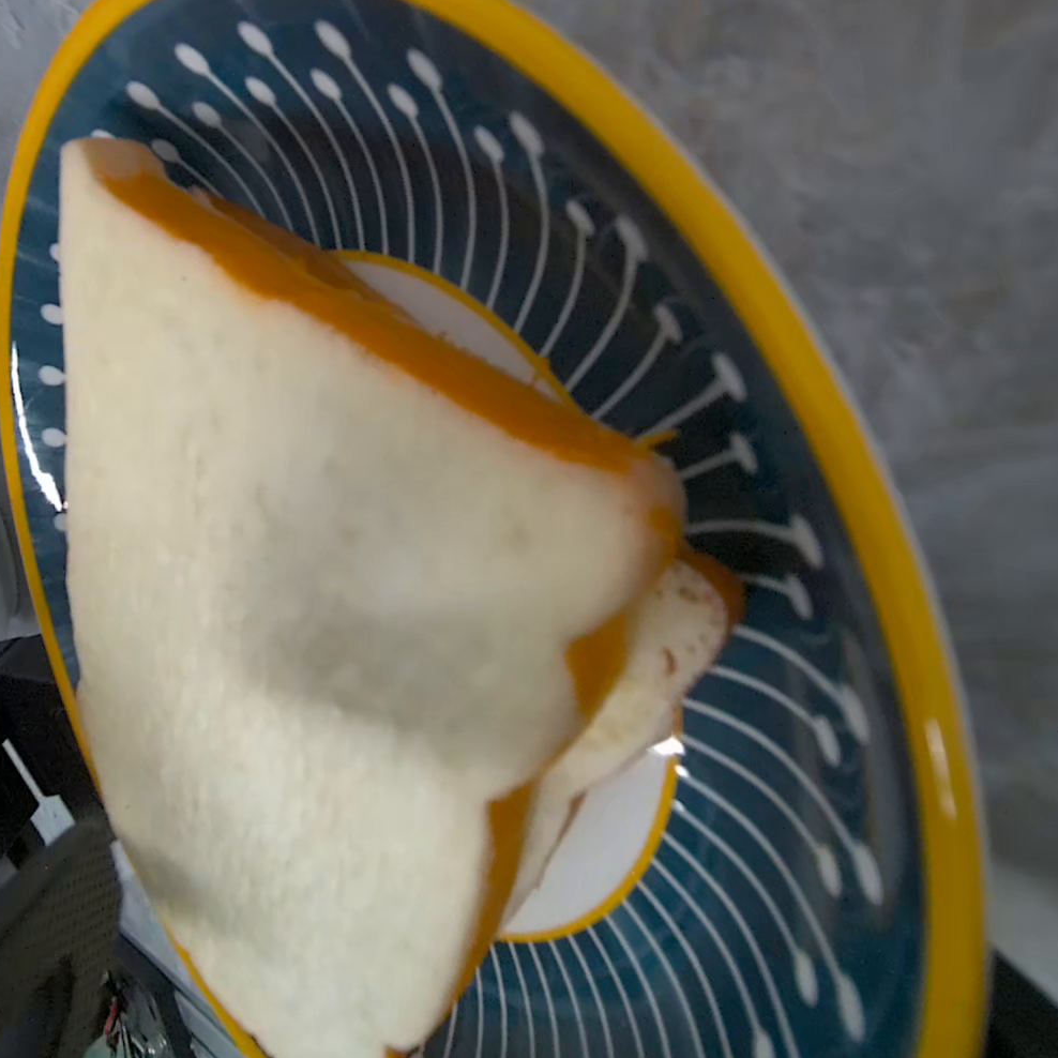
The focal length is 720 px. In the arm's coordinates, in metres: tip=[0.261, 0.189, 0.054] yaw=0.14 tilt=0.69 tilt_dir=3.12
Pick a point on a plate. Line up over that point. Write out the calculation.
Plate: at (813, 990)
Spot straight below the gripper: (642, 682)
Error right in the picture ≈ 0.038 m
Error up in the picture ≈ -0.007 m
Picture right, in the arm's axes = (cos(yaw), sin(yaw)) = (cos(0.14), sin(0.14)) = (0.990, 0.140)
Picture up, in the arm's axes = (-sin(yaw), cos(yaw)) = (-0.140, 0.990)
Move = error right × picture right + error up × picture up = 0.038 × (0.990, 0.140) + (-0.007) × (-0.140, 0.990) = (0.039, -0.002) m
New position = tip + move = (0.261, 0.189) + (0.039, -0.002) = (0.300, 0.187) m
Length of the move = √(0.039² + (-0.002)²) = 0.039 m
Lined up before moving (within 0.02 m)? 0.039 ≥ 0.02, so no
